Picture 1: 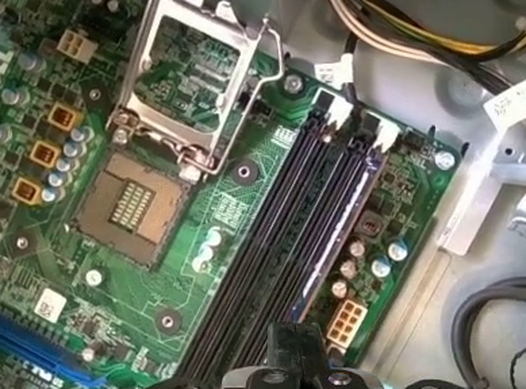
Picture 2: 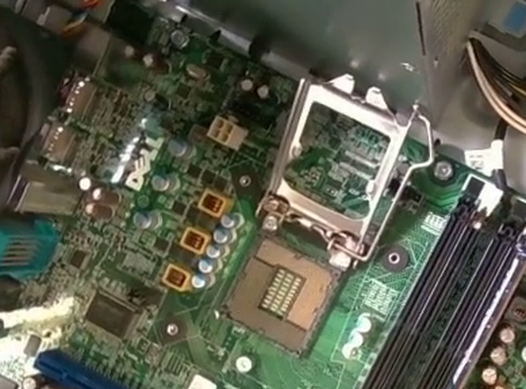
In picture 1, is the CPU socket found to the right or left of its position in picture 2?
left
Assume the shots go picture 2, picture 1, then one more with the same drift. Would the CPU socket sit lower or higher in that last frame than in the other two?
higher
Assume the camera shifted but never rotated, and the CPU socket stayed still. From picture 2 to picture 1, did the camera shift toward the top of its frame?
no
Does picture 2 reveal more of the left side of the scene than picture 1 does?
yes
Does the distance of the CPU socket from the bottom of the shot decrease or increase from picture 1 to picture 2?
decrease
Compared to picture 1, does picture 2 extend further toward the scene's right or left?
left
